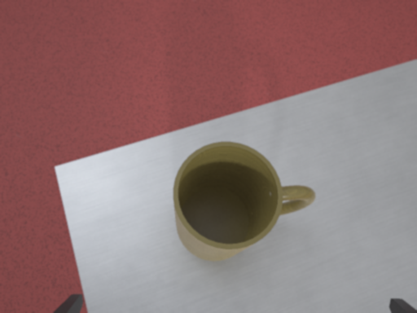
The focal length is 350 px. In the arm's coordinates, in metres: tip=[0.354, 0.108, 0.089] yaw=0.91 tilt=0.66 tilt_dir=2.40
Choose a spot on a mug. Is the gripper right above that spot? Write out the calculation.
Mug: pixel (230, 200)
Where the gripper would land if lowered vertically: (204, 291)
Error right in the image: about 0.022 m
Error up in the image: about 0.078 m
Image right, in the arm's axes = (cos(yaw), sin(yaw)) = (cos(0.91), sin(0.91)) = (0.614, 0.790)
Image up, in the arm's axes = (-sin(yaw), cos(yaw)) = (-0.790, 0.614)
Move = error right * image right + error up * image up = 0.022 * (0.614, 0.790) + 0.078 * (-0.790, 0.614) = (-0.048, 0.065) m
Goal = tip + move = (0.354, 0.108) + (-0.048, 0.065) = (0.306, 0.173) m
Distance to move = sqrt((-0.048)^2 + 0.065^2) = 0.081 m
Lined up (within 0.02 m)? 0.081 >= 0.02, so no
